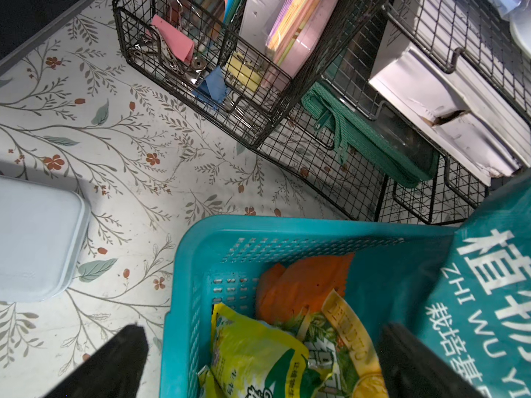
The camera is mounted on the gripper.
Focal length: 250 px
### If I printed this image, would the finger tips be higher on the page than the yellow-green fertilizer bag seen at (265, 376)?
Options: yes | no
yes

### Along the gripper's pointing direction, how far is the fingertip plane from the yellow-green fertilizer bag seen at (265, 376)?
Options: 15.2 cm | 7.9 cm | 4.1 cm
4.1 cm

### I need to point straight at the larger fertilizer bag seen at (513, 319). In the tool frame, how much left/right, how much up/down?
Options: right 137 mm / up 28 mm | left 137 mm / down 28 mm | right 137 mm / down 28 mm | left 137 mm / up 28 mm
right 137 mm / down 28 mm

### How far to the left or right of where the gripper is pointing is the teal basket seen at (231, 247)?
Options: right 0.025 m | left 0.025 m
left 0.025 m

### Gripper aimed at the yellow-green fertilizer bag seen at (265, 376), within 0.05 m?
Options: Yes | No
No

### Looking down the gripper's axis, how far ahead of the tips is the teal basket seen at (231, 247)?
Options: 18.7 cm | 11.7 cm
11.7 cm

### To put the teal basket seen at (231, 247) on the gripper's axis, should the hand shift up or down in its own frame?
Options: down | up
down

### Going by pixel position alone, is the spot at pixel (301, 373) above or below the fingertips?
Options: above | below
below

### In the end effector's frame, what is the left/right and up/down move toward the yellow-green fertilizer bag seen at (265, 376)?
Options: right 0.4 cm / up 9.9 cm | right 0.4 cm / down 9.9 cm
right 0.4 cm / down 9.9 cm

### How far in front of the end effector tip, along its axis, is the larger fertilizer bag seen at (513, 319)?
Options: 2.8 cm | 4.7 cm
2.8 cm

